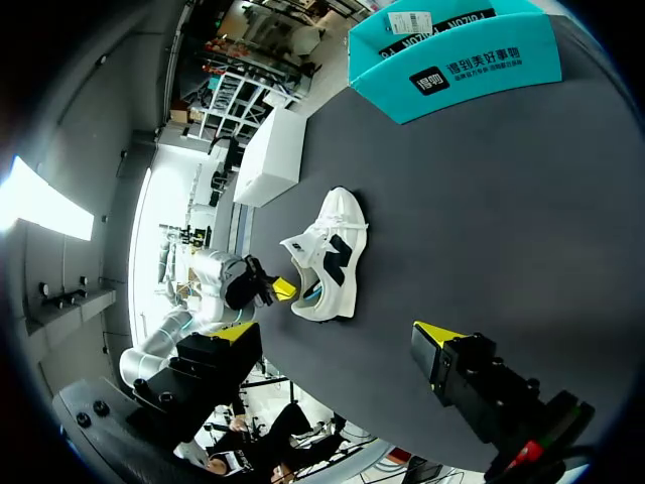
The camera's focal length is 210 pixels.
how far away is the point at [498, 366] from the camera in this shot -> 5.0 centimeters
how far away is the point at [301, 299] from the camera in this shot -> 41.8 centimeters
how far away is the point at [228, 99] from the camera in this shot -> 269.8 centimeters
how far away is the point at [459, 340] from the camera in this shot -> 7.1 centimeters
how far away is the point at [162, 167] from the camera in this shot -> 334.1 centimeters
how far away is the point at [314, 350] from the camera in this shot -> 52.9 centimeters
